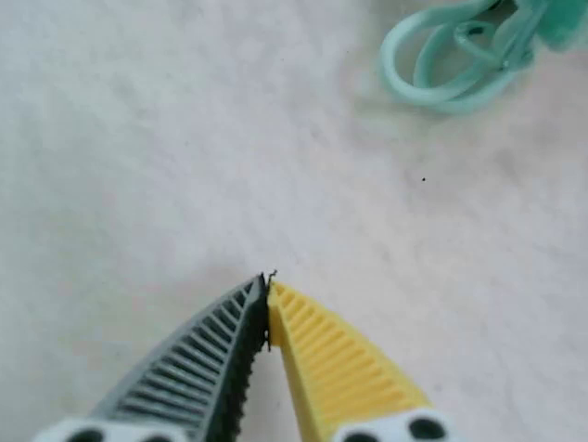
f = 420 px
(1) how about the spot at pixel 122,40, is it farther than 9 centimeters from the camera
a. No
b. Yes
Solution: b. Yes
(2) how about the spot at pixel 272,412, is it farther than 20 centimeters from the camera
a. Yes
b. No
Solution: b. No
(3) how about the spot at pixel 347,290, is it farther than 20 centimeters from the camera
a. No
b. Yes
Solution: a. No
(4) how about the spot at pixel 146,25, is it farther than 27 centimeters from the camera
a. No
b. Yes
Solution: a. No
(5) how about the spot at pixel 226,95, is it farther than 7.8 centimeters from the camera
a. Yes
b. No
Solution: a. Yes
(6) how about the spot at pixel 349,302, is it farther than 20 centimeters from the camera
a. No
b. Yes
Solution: a. No
